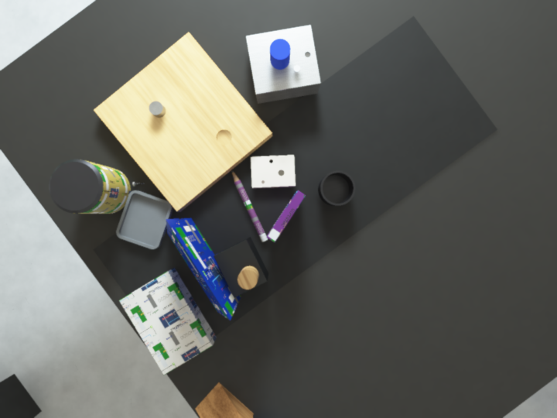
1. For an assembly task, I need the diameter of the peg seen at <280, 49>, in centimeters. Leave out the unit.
3
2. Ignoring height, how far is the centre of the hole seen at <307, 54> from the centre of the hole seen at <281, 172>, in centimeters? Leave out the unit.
18
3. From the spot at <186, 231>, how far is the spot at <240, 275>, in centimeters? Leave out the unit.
10
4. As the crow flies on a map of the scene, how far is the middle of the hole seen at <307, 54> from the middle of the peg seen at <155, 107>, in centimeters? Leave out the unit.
24
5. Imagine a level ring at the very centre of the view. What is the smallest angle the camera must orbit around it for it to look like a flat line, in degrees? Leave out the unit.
89
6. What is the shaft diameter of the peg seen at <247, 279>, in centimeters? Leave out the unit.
3
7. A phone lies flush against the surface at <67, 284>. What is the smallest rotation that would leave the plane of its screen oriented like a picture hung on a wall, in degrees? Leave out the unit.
90
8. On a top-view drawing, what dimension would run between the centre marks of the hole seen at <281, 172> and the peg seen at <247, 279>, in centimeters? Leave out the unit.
16
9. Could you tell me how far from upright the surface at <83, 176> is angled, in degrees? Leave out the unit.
90
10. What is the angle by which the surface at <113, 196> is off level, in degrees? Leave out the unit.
90
